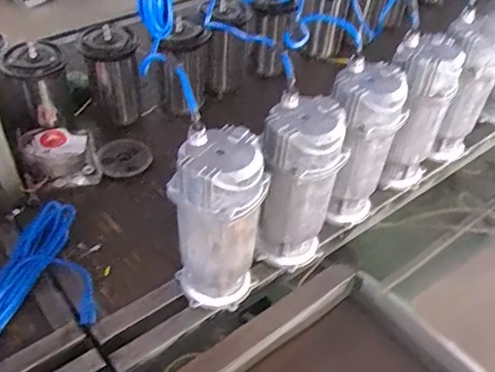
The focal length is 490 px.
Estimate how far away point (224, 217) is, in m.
0.73
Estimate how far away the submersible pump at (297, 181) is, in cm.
85.1
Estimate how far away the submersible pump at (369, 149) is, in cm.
94.4
